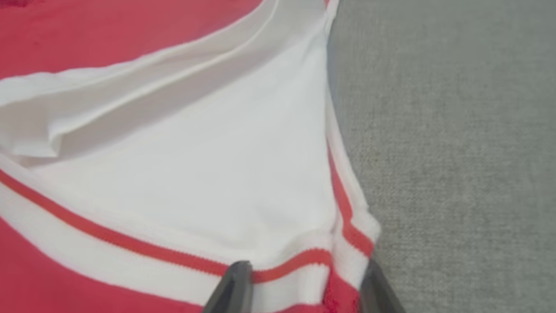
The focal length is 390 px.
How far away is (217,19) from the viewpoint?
19.4 cm

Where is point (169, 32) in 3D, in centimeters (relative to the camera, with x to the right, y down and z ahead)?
(-5.0, -5.5, 19.7)

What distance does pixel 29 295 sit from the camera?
118mm

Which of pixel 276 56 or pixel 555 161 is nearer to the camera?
pixel 555 161

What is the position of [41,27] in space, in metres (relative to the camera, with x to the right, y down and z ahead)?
(-0.128, -0.068, 0.233)

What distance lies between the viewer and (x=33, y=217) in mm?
133

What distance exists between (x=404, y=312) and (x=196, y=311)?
54mm

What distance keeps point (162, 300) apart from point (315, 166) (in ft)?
0.20

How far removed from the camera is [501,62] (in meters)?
0.14

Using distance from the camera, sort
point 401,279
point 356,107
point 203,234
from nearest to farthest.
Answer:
1. point 401,279
2. point 203,234
3. point 356,107

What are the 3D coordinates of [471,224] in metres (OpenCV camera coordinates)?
(0.050, 0.018, 0.099)

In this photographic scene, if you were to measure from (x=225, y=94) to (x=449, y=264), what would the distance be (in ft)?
0.33

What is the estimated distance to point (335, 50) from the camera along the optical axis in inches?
6.37

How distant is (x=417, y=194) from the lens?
109 mm

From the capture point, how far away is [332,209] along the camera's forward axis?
0.359 feet

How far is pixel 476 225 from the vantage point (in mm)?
99

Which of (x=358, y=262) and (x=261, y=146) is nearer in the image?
(x=358, y=262)

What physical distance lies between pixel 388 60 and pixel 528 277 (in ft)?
0.30

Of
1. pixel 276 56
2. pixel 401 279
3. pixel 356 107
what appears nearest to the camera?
pixel 401 279

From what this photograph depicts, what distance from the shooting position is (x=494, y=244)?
9.5 centimetres

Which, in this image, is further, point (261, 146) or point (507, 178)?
point (261, 146)

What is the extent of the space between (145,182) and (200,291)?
0.05 m
